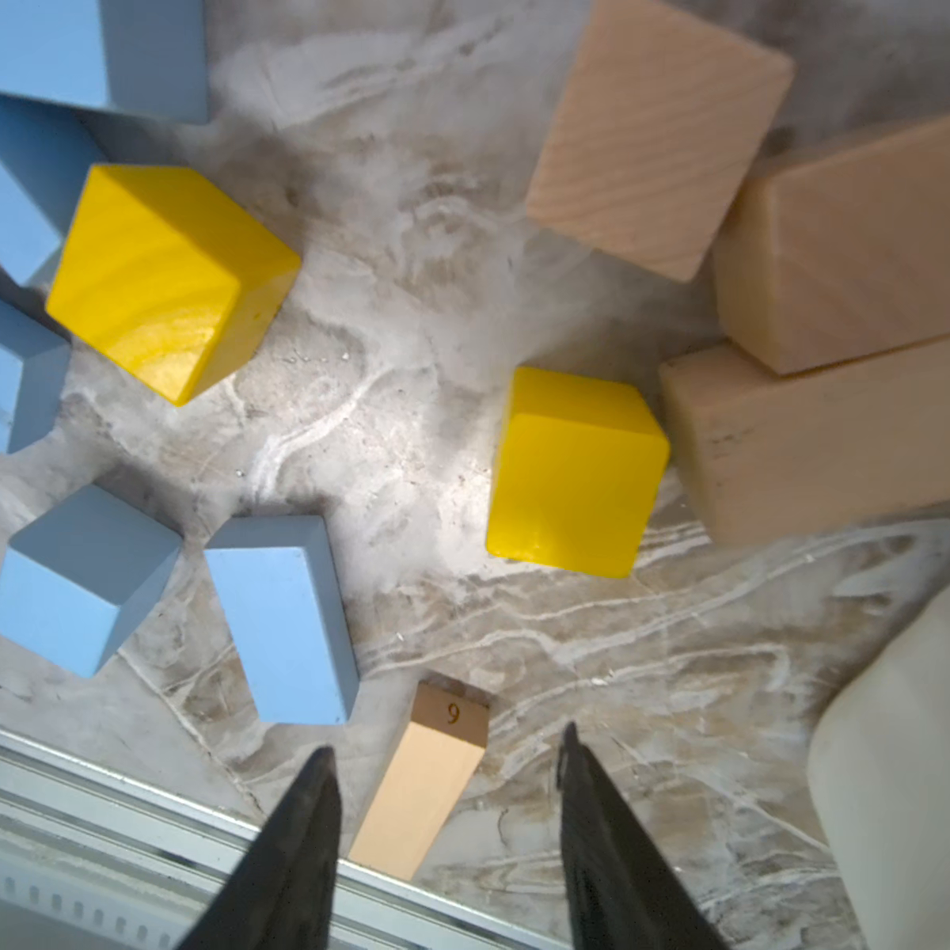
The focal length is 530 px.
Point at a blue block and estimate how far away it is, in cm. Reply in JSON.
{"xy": [270, 556], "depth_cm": 13.7}
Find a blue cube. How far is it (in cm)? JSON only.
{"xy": [90, 559], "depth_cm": 13.6}
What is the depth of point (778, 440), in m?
0.093
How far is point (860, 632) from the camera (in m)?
0.142
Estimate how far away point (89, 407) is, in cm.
14.2
